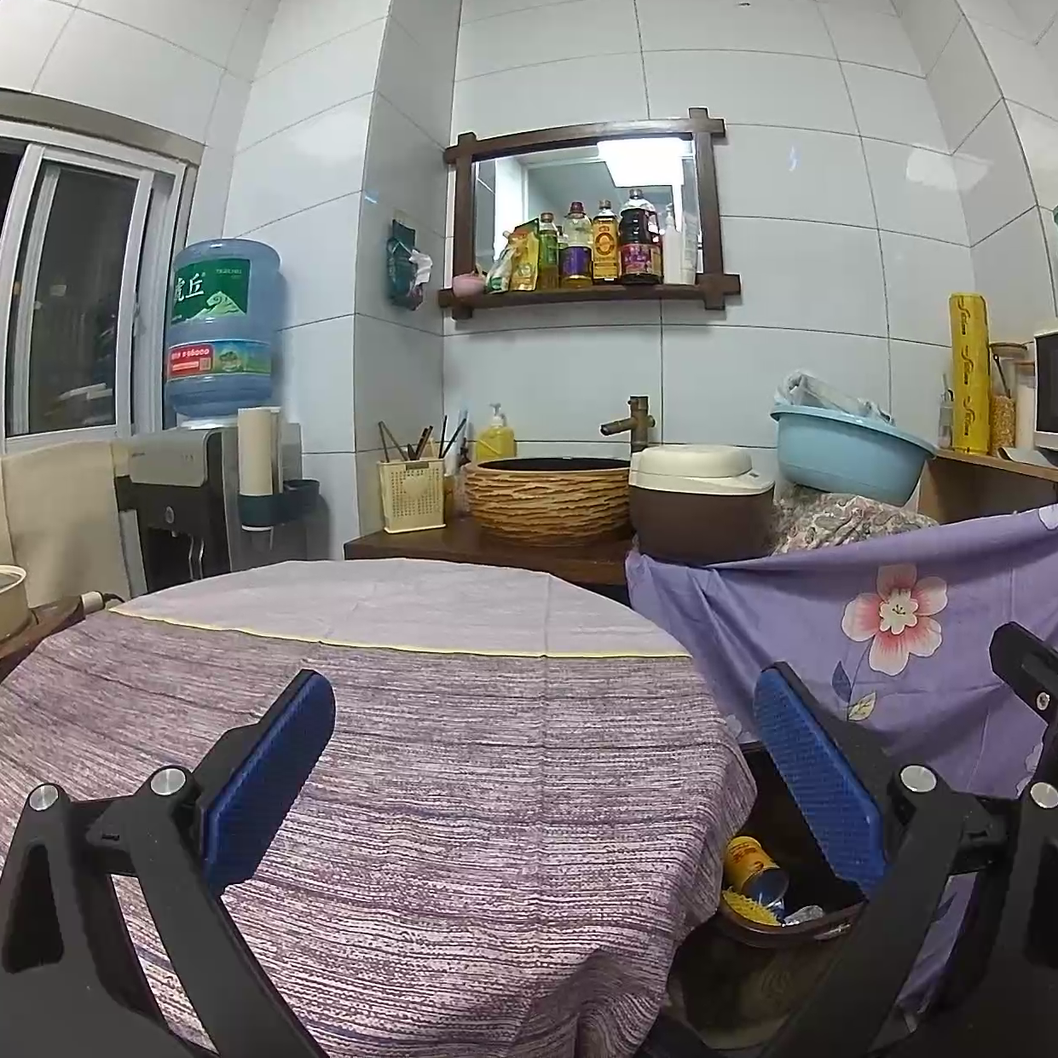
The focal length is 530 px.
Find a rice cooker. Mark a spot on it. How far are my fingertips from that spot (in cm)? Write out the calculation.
Where the fingertips would meet: at (543, 658), depth ≈ 13.1 cm
Rice cooker: at (701, 500), depth ≈ 77.5 cm
Forward = object depth − fingertip depth = 77.5 − 13.1 = 64.4 cm
Right of the fingertips ≈ 23.9 cm
Down from the fingertips ≈ -6.7 cm
Total distance = √(forward² + right² + down²) = √(64.4² + 23.9² + (-6.7)²) = 69.0 cm
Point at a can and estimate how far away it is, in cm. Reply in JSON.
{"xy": [754, 880], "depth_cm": 49.8}
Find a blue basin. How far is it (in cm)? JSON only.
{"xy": [850, 458], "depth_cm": 78.6}
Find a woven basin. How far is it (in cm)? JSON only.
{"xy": [553, 500], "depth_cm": 90.8}
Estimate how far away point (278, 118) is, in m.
0.95
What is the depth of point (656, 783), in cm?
32.1
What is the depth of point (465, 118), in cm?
120.8
